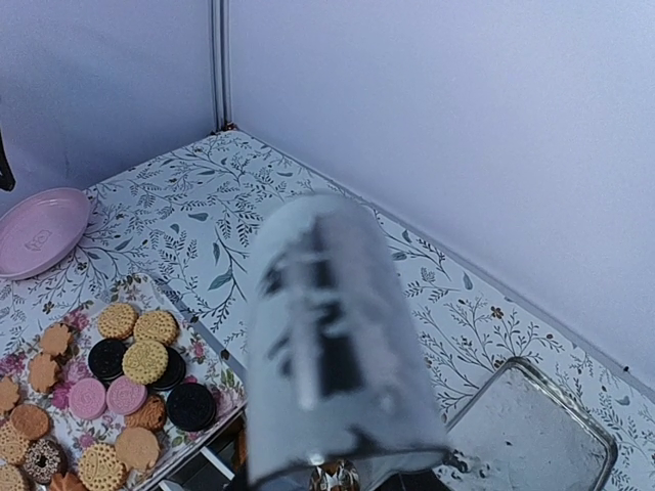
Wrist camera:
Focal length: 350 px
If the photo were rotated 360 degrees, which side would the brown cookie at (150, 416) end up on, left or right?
left
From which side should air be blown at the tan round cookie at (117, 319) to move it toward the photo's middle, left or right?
left
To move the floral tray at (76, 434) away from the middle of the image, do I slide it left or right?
left
